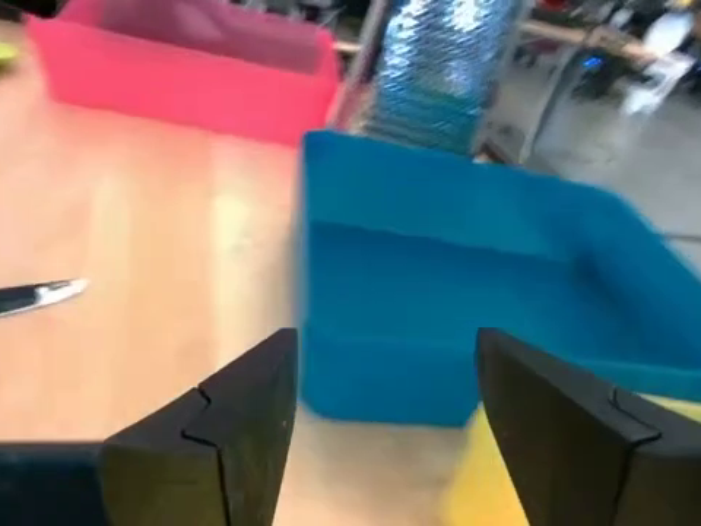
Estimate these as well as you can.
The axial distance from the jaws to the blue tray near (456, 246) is two hundred fifty-seven millimetres.
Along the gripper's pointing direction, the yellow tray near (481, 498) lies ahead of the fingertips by fifty millimetres.
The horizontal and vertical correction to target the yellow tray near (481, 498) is forty-seven millimetres to the right and one hundred millimetres down.
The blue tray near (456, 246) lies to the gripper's right.
